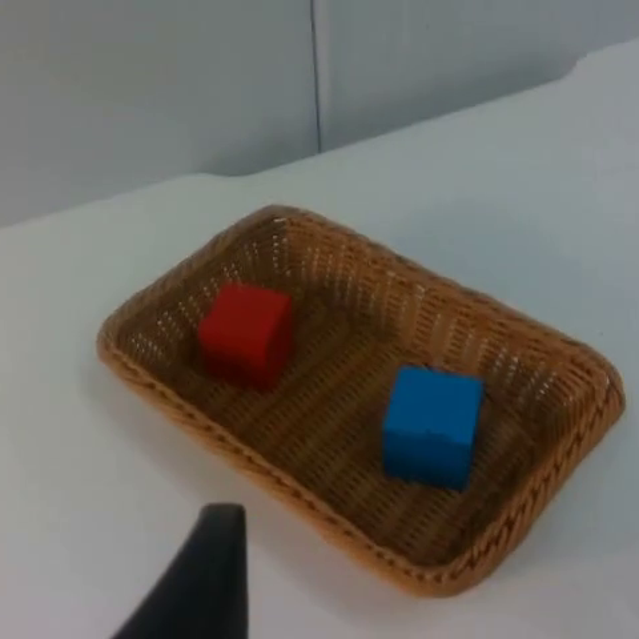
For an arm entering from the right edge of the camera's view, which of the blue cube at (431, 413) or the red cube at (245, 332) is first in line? The blue cube.
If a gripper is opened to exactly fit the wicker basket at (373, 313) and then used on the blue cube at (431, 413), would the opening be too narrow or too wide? Too wide.
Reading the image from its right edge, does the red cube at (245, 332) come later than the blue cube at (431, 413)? Yes.
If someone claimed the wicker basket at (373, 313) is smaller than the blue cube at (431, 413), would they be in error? Yes.
